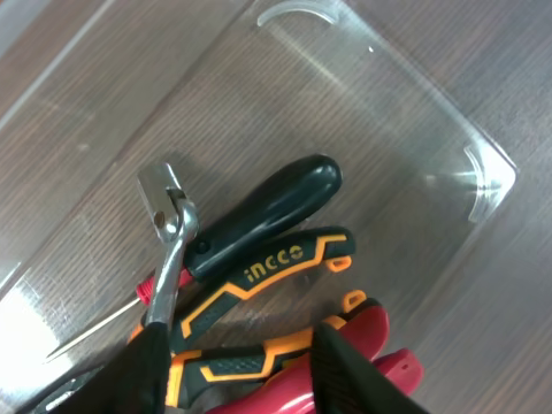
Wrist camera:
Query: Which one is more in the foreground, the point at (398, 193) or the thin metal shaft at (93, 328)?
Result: That's the thin metal shaft at (93, 328).
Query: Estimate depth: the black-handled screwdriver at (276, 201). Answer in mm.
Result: Estimated at 150 millimetres.
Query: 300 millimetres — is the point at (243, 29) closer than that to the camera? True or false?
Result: True
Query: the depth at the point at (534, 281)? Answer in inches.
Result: It's roughly 8.2 inches from the lens.
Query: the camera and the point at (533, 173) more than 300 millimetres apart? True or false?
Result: False
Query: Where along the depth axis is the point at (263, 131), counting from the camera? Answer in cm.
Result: About 16.9 centimetres from the camera.
